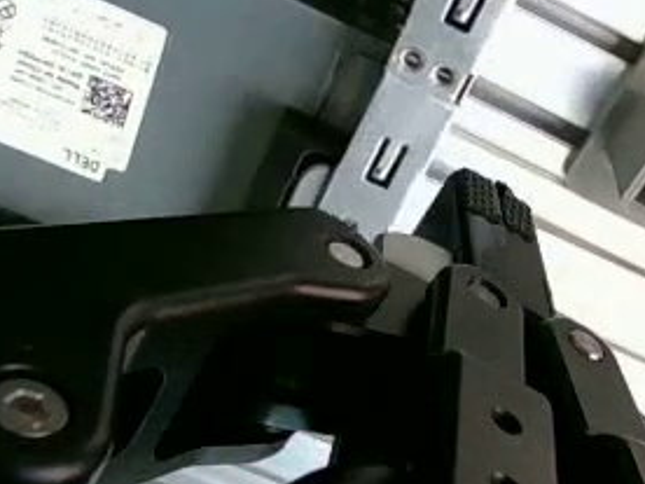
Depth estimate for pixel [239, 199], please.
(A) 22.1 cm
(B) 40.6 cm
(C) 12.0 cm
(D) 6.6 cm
(A) 22.1 cm
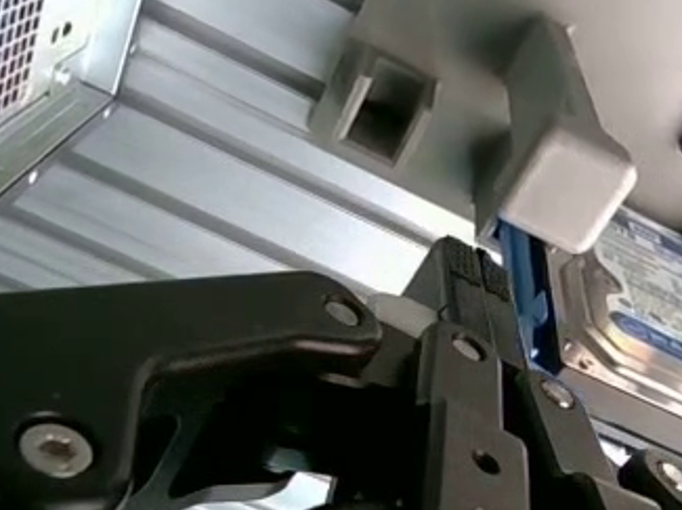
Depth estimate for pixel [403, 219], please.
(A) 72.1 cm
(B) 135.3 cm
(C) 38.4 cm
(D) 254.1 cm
(C) 38.4 cm
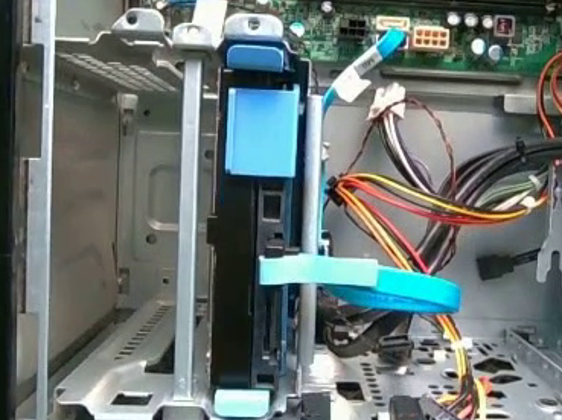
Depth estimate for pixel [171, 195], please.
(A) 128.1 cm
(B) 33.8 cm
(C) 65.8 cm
(B) 33.8 cm
